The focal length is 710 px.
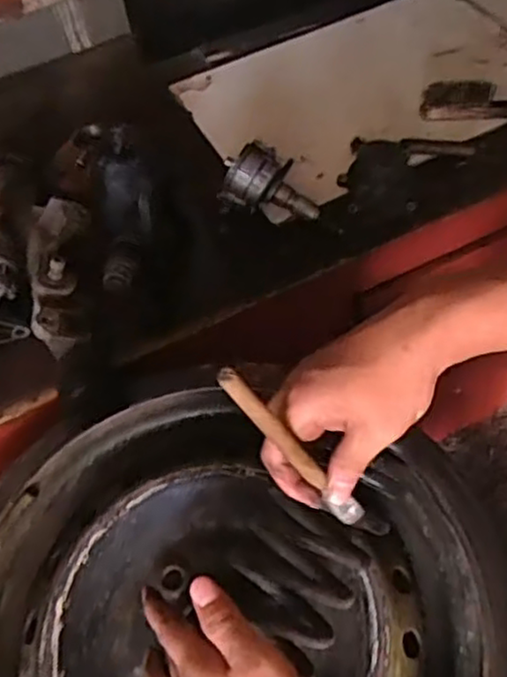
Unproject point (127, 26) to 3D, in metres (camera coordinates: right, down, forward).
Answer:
(-0.208, -0.524, 1.191)

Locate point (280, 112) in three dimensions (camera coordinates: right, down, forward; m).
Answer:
(0.043, -0.337, 1.044)

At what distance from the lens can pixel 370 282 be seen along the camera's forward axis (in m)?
0.932

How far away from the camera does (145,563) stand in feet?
1.892

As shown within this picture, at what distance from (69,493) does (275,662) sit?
10.77 inches

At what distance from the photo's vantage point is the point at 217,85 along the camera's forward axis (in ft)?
3.491

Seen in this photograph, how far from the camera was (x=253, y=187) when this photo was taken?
0.870 metres

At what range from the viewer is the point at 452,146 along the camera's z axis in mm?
949

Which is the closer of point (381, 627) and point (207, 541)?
point (381, 627)

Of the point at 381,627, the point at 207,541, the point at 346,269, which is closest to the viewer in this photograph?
the point at 381,627

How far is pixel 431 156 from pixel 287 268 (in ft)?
0.810

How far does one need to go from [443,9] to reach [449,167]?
1.301ft

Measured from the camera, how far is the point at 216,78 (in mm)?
1090

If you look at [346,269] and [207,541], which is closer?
[207,541]

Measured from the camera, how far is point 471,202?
90.5 centimetres

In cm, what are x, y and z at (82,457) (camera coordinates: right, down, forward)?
(-13.9, 9.8, 60.2)

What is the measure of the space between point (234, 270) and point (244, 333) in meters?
0.107

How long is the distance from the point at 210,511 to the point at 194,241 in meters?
0.463

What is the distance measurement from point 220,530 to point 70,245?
509 millimetres

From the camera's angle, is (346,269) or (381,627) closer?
(381,627)

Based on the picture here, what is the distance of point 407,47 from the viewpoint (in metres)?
1.108

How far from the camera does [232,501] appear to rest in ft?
1.914

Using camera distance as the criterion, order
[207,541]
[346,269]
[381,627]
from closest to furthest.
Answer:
[381,627] → [207,541] → [346,269]
